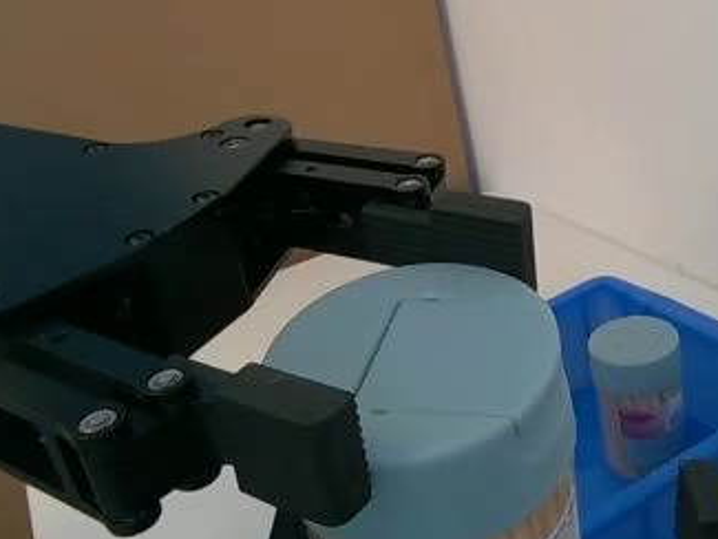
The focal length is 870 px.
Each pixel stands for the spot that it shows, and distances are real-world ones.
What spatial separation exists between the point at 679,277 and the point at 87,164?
57.7 centimetres

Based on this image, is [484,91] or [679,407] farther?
[484,91]

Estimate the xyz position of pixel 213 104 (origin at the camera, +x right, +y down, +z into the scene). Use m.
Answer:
(-0.130, -0.150, 0.808)

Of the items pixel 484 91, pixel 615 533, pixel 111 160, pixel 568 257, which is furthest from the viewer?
pixel 484 91

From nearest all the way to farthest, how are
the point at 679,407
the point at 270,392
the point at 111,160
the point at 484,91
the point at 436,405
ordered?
the point at 270,392
the point at 436,405
the point at 111,160
the point at 679,407
the point at 484,91

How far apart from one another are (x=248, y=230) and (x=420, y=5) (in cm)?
71.8

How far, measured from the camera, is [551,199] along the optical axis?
0.82 meters

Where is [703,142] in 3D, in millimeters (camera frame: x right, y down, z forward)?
(245, -90, 590)

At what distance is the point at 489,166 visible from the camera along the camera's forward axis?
0.91 m

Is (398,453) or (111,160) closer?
(398,453)

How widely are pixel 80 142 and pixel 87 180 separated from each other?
2.2 centimetres

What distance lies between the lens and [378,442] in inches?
5.35

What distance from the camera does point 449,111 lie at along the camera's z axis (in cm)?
89.6

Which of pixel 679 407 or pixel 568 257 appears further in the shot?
pixel 568 257

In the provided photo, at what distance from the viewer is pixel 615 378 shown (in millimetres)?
450

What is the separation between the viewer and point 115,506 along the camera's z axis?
124 millimetres

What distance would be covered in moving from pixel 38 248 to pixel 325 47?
0.70m

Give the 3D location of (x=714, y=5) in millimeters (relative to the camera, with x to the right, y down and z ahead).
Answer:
(228, -170, 528)

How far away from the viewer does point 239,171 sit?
0.17m

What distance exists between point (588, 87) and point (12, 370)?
2.050ft

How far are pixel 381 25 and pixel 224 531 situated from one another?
501mm

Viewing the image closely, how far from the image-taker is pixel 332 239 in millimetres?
181

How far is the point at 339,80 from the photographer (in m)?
0.84
